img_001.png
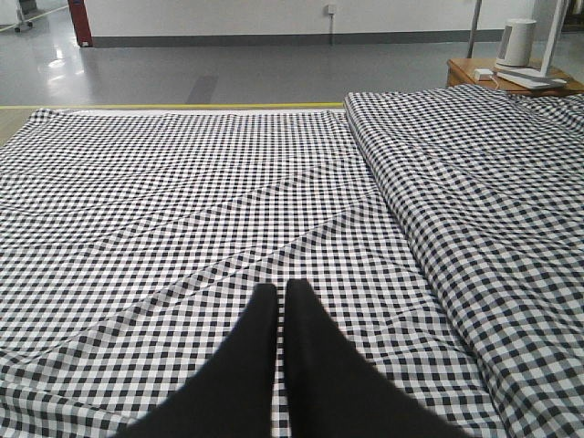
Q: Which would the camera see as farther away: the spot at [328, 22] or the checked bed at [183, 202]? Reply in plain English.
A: For the spot at [328, 22] versus the checked bed at [183, 202], the deeper object is the spot at [328, 22].
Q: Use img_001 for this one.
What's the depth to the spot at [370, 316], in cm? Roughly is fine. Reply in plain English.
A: The spot at [370, 316] sits 67cm from the camera.
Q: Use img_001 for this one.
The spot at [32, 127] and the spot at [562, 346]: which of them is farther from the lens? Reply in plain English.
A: Comparing how far the spot at [32, 127] and the spot at [562, 346] are from the camera, the farther is the spot at [32, 127].
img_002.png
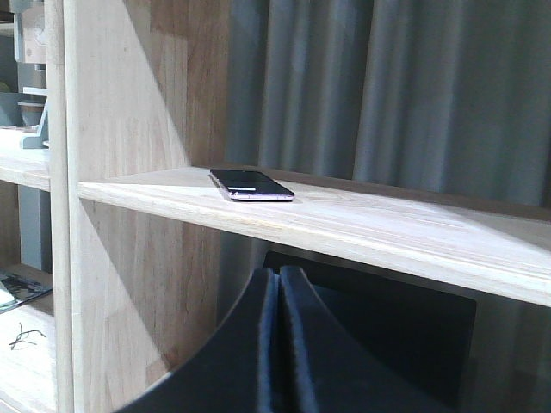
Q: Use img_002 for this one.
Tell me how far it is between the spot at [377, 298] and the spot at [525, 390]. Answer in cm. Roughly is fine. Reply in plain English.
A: Measured point to point, the spot at [377, 298] and the spot at [525, 390] are 28cm apart.
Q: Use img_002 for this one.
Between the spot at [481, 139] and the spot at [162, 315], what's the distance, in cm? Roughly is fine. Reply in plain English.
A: The vector from the spot at [481, 139] to the spot at [162, 315] has a length of 55cm.
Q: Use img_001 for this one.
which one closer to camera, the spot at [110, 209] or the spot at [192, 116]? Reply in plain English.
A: Checking the spot at [110, 209] against the spot at [192, 116], the one with less depth is the spot at [110, 209].
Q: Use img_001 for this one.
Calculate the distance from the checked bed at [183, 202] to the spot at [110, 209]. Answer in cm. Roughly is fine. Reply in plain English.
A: As the crow flies, the checked bed at [183, 202] to the spot at [110, 209] is 15cm.
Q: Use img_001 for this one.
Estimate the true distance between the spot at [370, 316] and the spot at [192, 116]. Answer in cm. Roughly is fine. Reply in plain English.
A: In the real scene, the spot at [370, 316] and the spot at [192, 116] are separated by 91cm, point to point.
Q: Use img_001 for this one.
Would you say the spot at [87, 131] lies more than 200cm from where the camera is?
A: no
